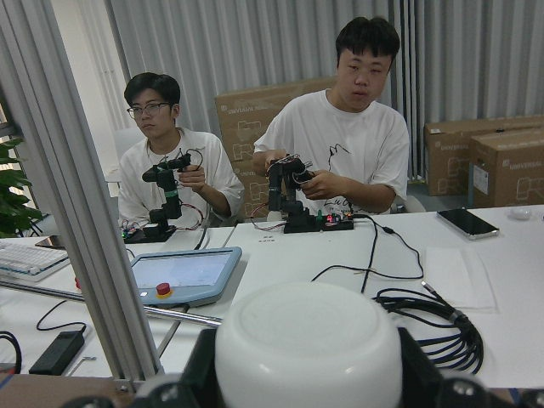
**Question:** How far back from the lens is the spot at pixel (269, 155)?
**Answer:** 1.46 metres

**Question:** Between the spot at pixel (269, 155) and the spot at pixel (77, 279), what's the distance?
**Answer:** 1.04 metres

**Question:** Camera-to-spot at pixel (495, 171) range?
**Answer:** 2.39 metres

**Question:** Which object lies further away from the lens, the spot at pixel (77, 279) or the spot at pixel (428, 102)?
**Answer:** the spot at pixel (428, 102)

